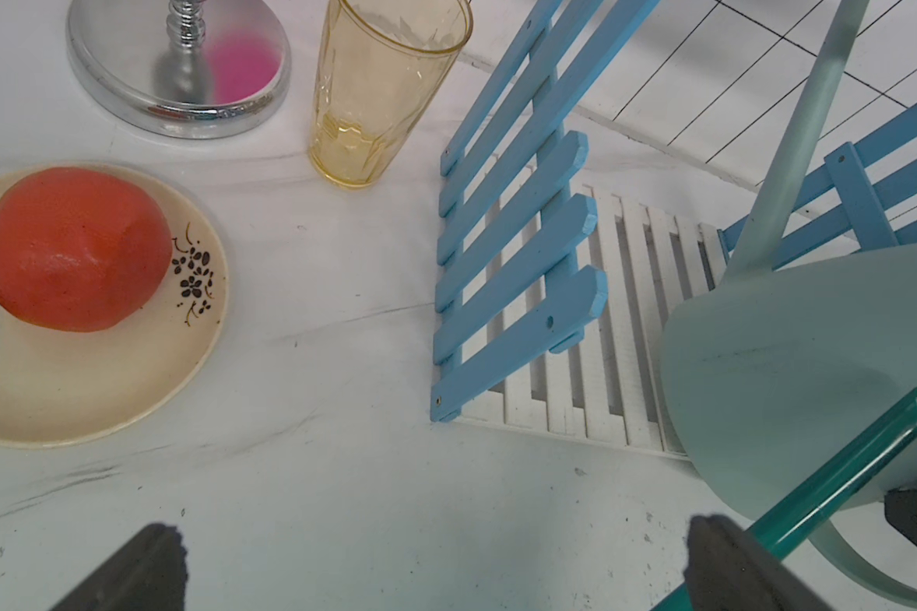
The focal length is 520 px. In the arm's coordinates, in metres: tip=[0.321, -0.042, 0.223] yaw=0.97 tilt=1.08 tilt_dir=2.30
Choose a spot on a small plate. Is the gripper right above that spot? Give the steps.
Small plate: pixel (15, 382)
Going straight down, the gripper lands at: (243, 576)
Gap right in the picture: about -0.122 m
Gap up in the picture: about 0.075 m
Picture right, in the arm's axes = (cos(yaw), sin(yaw)) = (cos(0.97), sin(0.97)) = (0.565, 0.825)
Picture up, in the arm's axes = (-sin(yaw), cos(yaw)) = (-0.825, 0.565)
Move = gap right * picture right + gap up * picture up = -0.122 * (0.565, 0.825) + 0.075 * (-0.825, 0.565) = (-0.131, -0.058) m
Target = tip + move = (0.321, -0.042) + (-0.131, -0.058) = (0.190, -0.100) m
Distance to move = sqrt((-0.131)^2 + (-0.058)^2) = 0.143 m
Lined up (within 0.02 m)? 0.143 >= 0.02, so no
